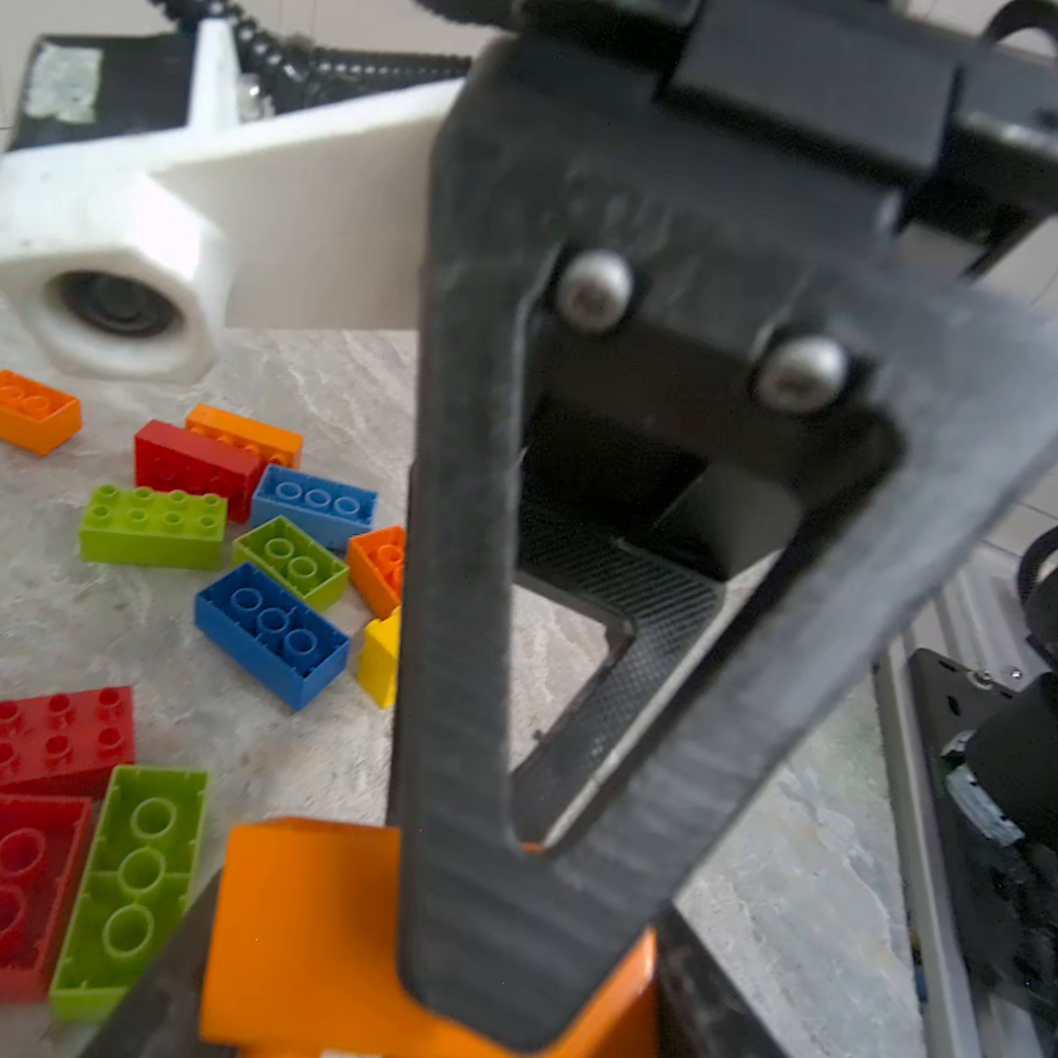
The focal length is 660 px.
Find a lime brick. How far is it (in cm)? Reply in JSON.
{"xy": [146, 528], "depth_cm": 30.7}
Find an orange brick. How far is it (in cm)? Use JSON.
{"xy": [15, 409], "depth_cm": 34.9}
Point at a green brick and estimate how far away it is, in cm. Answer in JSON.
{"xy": [139, 873], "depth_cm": 20.8}
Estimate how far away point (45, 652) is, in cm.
26.8
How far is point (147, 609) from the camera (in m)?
0.30
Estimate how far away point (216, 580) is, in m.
0.29
